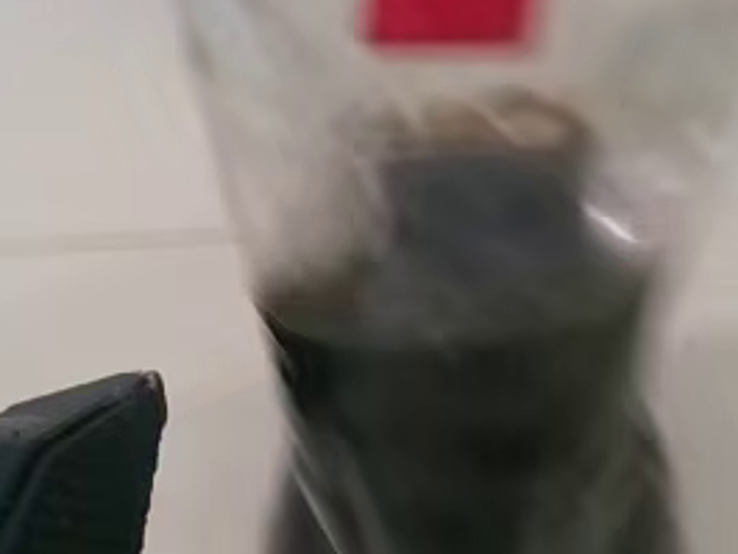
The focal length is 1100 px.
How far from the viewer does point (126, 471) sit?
3.58 inches

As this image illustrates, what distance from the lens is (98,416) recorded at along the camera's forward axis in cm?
8.6

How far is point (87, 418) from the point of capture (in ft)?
0.28

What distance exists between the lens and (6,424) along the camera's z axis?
0.08 meters
